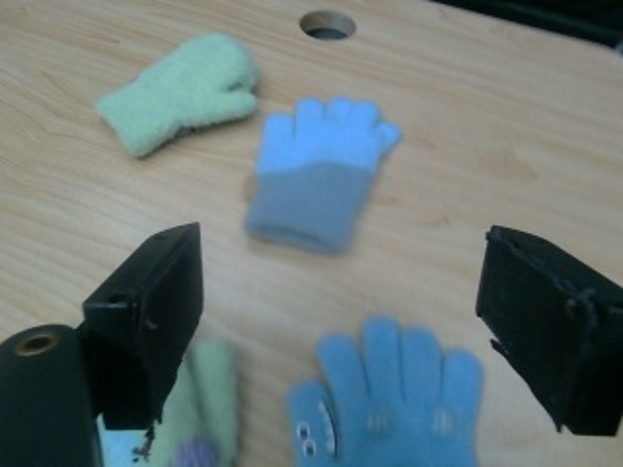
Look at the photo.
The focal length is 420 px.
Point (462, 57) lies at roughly 35 centimeters from the camera.
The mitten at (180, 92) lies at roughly 27 centimeters from the camera.
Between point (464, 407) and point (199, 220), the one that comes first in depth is point (464, 407).
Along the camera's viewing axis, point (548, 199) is 27 centimeters out.
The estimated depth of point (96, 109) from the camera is 27 centimeters.
